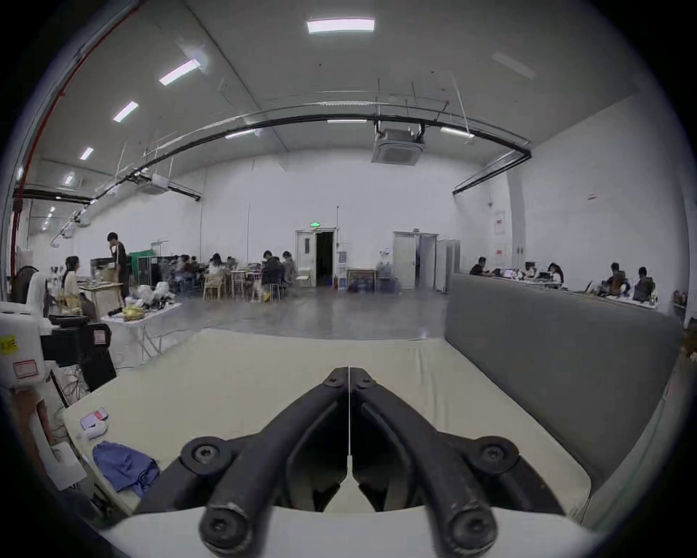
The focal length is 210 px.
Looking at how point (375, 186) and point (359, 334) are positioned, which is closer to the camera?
point (359, 334)

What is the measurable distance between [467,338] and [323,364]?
35.11 inches

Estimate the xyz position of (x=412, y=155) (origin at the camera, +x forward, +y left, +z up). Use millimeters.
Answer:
(3643, -1326, 2559)

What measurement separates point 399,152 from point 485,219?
547.9 cm

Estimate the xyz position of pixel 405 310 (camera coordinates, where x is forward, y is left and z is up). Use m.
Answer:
(4.535, -1.300, -0.698)

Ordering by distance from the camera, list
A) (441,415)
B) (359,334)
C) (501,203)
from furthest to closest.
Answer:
(501,203) → (359,334) → (441,415)

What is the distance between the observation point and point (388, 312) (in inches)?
169.21

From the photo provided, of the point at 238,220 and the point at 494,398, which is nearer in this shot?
the point at 494,398

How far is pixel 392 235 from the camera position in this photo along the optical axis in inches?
280.08

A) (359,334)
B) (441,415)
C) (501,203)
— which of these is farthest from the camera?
(501,203)

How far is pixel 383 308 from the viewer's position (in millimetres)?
4714

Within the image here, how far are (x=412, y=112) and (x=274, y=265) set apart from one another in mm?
5492

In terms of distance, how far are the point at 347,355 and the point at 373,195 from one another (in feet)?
22.279

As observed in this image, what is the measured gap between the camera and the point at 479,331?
0.992 metres

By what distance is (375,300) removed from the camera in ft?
18.064

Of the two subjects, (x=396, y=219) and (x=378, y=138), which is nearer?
(x=378, y=138)

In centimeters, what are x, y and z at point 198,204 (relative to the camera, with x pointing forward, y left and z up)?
(711.9, 660.1, 328.8)

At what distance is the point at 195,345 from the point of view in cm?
115.1

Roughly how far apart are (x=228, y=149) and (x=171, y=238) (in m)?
5.008

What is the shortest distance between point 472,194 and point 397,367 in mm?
8325

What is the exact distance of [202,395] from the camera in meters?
0.676

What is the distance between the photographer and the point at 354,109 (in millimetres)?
4284

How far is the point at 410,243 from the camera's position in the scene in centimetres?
715.2
